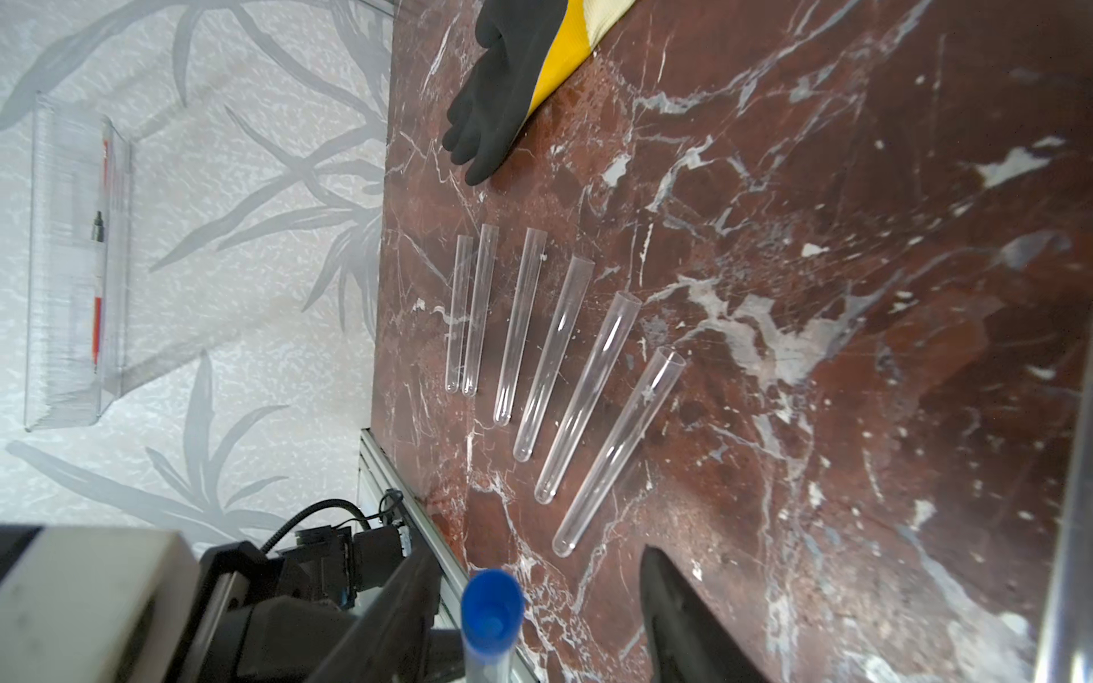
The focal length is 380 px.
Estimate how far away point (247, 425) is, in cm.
65.2
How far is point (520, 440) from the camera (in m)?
0.294
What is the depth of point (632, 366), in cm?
21.7
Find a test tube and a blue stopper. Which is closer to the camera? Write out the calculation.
Test tube: at (616, 325), depth ≈ 22.7 cm
Blue stopper: at (487, 591), depth ≈ 8.8 cm
Comparison: 8.8 < 22.7
Closer: blue stopper
